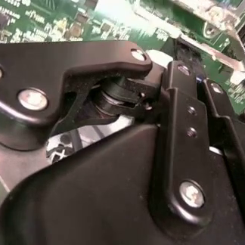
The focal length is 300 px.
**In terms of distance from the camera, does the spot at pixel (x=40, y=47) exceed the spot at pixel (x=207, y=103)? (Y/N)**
N

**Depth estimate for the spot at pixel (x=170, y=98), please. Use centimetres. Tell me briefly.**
That's 10.2 centimeters.

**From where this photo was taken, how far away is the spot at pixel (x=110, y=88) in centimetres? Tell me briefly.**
About 11.5 centimeters.

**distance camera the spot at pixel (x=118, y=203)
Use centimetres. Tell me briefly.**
Depth: 6.7 centimeters.

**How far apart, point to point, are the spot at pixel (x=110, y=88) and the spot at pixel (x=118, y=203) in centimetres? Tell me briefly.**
It comes to 5.7 centimeters.

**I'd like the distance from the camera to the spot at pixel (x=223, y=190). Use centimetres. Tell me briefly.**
About 8.3 centimeters from the camera.

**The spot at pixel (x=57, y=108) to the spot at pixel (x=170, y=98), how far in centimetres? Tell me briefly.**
It comes to 4.0 centimeters.

